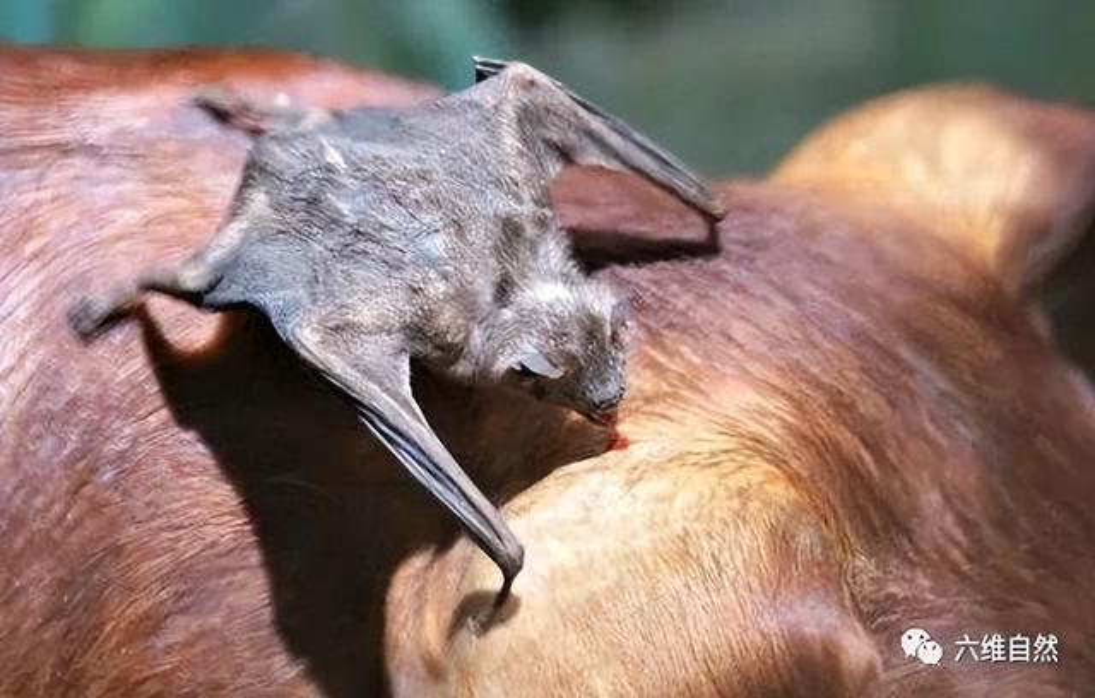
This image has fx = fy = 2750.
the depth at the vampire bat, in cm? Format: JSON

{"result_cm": 46.6}

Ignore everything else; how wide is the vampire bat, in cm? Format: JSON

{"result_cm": 8.5}

